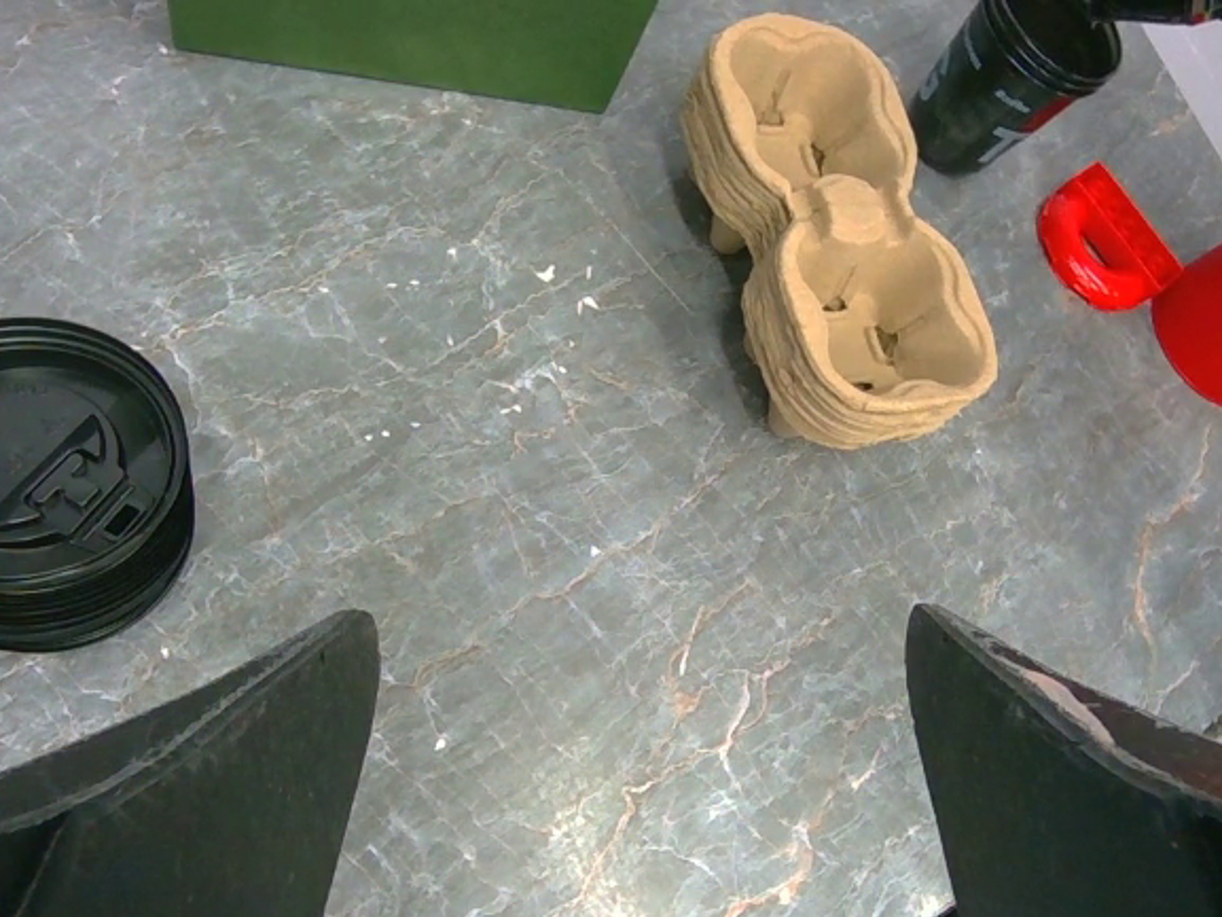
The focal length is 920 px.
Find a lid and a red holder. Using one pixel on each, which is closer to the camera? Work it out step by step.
Lid: pixel (9, 477), depth ≈ 28.2 cm
Red holder: pixel (1112, 259), depth ≈ 61.5 cm
Depths: 28.2 < 61.5
Closer to the camera: lid
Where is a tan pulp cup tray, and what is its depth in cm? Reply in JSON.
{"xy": [869, 329], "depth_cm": 46.2}
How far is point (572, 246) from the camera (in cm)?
46.2
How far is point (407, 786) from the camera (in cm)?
35.2
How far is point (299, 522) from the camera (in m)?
0.369
